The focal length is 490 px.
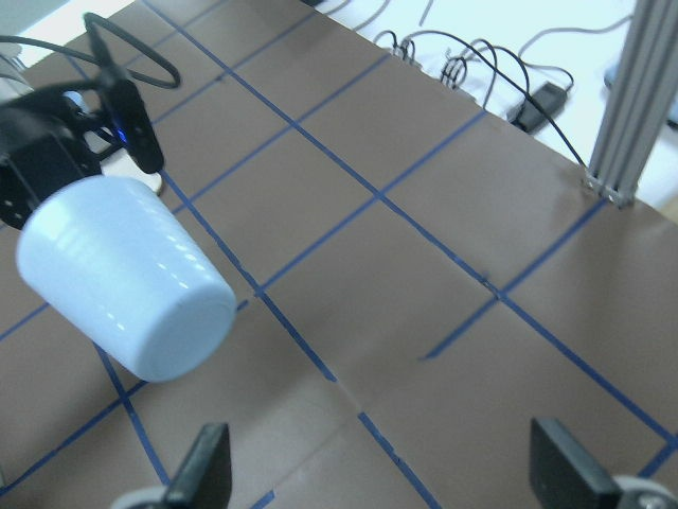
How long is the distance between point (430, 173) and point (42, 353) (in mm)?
668

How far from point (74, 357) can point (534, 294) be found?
26.51 inches

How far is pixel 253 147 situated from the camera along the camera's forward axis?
0.899 metres

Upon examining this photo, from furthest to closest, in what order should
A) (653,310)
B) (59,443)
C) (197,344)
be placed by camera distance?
(59,443) > (653,310) > (197,344)

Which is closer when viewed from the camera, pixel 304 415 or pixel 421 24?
pixel 304 415

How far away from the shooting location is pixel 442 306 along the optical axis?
663 mm

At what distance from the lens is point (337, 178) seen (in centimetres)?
82.0

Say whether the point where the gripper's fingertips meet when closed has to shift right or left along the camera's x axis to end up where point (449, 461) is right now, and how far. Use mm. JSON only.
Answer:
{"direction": "right", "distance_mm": 112}

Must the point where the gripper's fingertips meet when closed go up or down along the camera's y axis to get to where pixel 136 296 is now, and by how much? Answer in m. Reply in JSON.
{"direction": "up", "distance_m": 0.035}

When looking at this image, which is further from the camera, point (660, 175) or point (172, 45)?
point (172, 45)

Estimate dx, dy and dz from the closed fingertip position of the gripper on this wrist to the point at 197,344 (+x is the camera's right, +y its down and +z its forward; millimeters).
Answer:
(-98, -4, 135)

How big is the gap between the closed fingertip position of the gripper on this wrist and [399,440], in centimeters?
46.0

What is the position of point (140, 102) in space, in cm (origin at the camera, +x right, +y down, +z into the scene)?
(-16.0, -12.1, 39.3)

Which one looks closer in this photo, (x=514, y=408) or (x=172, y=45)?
(x=514, y=408)

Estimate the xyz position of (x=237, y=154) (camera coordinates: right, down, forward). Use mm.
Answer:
(-188, -183, 898)

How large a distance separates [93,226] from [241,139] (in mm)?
668

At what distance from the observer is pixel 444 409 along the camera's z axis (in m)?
0.594

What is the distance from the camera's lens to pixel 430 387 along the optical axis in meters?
0.611

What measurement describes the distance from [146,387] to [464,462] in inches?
17.29

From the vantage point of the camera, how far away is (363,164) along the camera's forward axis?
823 mm

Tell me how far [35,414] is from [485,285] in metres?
0.666

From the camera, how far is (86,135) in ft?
1.342

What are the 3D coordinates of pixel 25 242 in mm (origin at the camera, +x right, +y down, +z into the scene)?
(-183, -7, 285)

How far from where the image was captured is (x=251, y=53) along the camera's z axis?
1.047 meters

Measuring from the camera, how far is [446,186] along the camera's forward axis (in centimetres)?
76.4

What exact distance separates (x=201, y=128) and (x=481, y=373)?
0.686 m

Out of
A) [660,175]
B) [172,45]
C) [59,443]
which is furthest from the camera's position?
[172,45]
